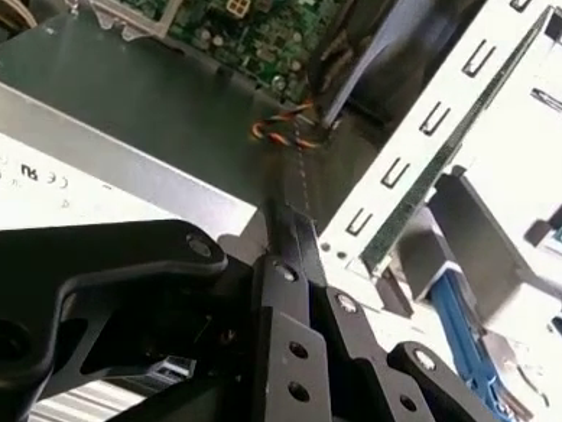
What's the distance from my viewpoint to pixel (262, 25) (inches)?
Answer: Along the camera's viewing axis, pixel (262, 25) is 12.9 inches out.
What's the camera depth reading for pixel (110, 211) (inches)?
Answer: From the viewpoint of this photo, pixel (110, 211) is 8.7 inches away.
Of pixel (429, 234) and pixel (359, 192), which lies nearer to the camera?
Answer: In the comparison between pixel (429, 234) and pixel (359, 192), the closer to the camera is pixel (359, 192).
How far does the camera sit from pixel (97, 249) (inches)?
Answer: The range from the camera to pixel (97, 249) is 3.7 inches.
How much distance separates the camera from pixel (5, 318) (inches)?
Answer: The z-distance from the camera to pixel (5, 318) is 2.8 inches.
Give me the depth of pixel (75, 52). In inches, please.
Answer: Pixel (75, 52) appears at a camera distance of 10.0 inches.
